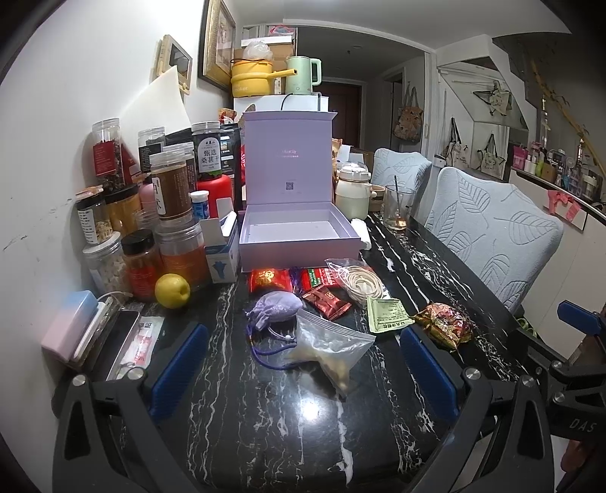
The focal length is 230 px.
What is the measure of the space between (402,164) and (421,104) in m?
1.58

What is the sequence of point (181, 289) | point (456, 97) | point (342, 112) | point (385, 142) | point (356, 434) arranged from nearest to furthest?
point (356, 434) → point (181, 289) → point (456, 97) → point (385, 142) → point (342, 112)

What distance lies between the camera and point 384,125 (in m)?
2.91

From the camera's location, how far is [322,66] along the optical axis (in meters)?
2.47

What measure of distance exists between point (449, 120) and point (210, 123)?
2265mm

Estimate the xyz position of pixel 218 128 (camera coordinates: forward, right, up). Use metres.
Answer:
(0.383, -0.161, 0.248)

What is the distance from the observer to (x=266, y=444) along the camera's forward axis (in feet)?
0.54

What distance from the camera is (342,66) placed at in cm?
239.7

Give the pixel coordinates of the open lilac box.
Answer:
(299, 235)

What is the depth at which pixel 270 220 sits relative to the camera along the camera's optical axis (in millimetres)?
593

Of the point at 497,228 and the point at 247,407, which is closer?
the point at 247,407

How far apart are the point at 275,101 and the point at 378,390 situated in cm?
126.5

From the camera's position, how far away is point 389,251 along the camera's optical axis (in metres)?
0.49

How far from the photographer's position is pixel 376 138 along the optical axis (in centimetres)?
321.4

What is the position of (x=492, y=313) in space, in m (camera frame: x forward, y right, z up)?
(0.301, 0.340, -0.102)

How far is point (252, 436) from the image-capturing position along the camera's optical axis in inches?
6.67

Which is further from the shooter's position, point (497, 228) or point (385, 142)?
point (385, 142)

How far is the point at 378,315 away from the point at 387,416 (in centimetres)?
14.0
